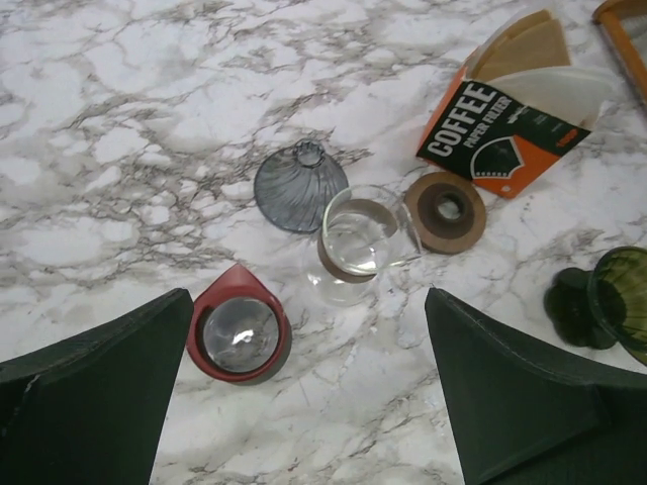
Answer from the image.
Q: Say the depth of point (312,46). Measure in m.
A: 0.518
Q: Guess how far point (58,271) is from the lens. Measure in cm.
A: 39.9
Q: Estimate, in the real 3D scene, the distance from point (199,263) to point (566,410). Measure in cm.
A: 39.7
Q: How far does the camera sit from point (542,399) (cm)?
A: 7.1
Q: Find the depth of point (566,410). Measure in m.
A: 0.064
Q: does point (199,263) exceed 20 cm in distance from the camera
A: Yes.
